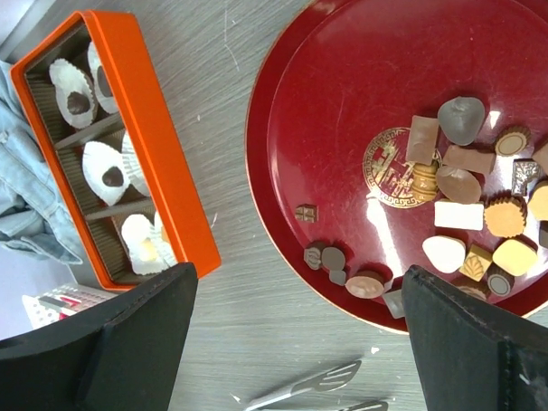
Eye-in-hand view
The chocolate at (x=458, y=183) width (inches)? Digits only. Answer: 1.3
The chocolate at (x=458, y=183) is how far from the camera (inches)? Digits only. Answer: 11.7
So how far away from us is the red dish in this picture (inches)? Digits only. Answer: 12.5
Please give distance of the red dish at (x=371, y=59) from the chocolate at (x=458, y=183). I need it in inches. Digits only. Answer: 4.8
